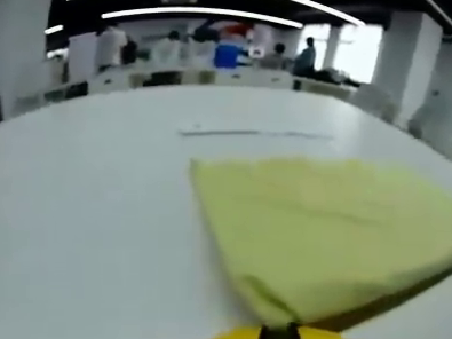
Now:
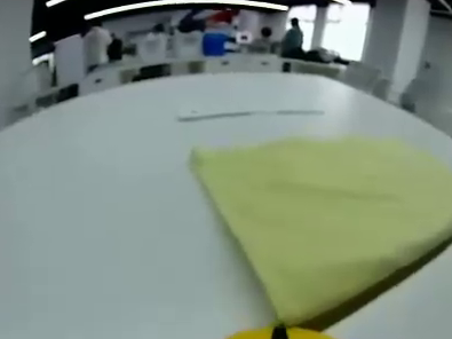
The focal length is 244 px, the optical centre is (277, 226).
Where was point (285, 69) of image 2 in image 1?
[295, 87]
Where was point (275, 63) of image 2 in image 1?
[286, 80]
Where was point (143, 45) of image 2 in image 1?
[157, 50]
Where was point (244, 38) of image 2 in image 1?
[257, 52]
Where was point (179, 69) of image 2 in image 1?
[189, 78]
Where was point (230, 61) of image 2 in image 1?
[241, 74]
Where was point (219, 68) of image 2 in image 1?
[229, 80]
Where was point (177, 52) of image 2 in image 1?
[190, 60]
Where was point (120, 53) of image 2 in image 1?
[134, 56]
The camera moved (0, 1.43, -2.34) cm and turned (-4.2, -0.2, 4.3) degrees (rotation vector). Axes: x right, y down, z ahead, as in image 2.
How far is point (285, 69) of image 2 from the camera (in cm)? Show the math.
In image 1: (295, 87)
Lens distortion: too large to triangulate
Depth: about 226.5 cm
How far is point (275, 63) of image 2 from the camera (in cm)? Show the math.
In image 1: (286, 80)
Lens distortion: too large to triangulate
Depth: about 206.1 cm
